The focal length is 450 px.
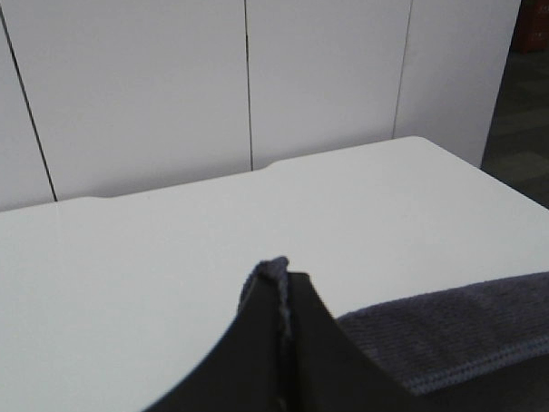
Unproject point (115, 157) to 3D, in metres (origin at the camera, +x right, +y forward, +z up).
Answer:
(-0.319, 0.903, 0.098)

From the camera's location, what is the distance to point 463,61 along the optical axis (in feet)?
3.916

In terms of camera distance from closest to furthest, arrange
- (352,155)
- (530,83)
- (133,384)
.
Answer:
(133,384), (352,155), (530,83)

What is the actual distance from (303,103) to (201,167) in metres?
0.275

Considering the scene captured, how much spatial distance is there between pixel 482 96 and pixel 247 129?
746mm

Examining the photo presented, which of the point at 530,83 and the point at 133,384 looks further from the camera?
the point at 530,83

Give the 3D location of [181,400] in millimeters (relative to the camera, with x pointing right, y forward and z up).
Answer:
(-14, 67, -28)

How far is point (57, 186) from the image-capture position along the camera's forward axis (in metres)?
0.883

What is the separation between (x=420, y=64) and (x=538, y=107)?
278.2cm

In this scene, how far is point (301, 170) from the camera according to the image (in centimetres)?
99.0

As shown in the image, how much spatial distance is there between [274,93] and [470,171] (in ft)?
1.526

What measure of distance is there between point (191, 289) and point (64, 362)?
0.183m

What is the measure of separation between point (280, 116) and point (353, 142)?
0.233 m

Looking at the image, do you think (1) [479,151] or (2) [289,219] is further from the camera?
(1) [479,151]

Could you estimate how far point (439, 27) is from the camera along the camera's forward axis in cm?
110.4

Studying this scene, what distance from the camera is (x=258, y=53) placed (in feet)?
3.030

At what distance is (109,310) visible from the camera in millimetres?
629

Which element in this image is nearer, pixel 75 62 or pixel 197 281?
pixel 197 281

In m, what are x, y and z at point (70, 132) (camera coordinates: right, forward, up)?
(-0.384, 0.847, 0.140)

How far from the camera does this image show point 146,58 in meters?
0.839

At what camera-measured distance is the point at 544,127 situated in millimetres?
3017

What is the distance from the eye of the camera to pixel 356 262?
0.717 meters

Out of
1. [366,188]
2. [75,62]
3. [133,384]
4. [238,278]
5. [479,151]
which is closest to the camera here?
[133,384]
